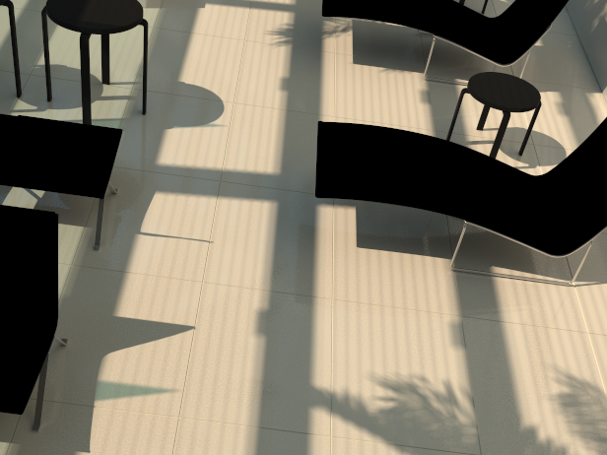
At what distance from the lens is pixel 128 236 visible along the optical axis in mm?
5631

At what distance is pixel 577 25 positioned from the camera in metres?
9.35

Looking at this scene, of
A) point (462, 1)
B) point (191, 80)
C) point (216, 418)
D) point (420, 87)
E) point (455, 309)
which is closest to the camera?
point (216, 418)

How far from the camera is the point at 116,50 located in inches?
301

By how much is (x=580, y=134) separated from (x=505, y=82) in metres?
1.06

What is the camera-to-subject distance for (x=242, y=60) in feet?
25.7

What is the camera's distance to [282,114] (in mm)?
7178

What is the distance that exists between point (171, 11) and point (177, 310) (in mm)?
4120

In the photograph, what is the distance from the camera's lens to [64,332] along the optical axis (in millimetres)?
4838

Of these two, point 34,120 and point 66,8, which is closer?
point 34,120

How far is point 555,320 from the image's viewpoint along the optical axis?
5590 mm

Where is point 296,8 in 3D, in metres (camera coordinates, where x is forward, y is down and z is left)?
(8.84, -2.07, 0.09)

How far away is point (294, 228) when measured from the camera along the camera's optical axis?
5965mm

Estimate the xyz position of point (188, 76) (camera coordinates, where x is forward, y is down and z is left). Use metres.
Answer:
(7.46, -1.23, 0.96)

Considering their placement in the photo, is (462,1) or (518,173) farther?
(462,1)

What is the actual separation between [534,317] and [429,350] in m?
0.84

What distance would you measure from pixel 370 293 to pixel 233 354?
1.08 m

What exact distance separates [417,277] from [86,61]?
2.75 m

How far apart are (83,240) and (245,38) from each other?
10.8ft

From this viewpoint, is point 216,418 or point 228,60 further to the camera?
point 228,60

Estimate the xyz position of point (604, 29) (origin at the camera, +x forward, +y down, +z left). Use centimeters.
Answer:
(874, -181, -281)

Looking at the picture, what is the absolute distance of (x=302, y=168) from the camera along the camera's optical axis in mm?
6581

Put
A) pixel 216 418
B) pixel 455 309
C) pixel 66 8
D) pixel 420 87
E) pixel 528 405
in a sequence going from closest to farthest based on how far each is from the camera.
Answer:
pixel 216 418 < pixel 528 405 < pixel 455 309 < pixel 66 8 < pixel 420 87
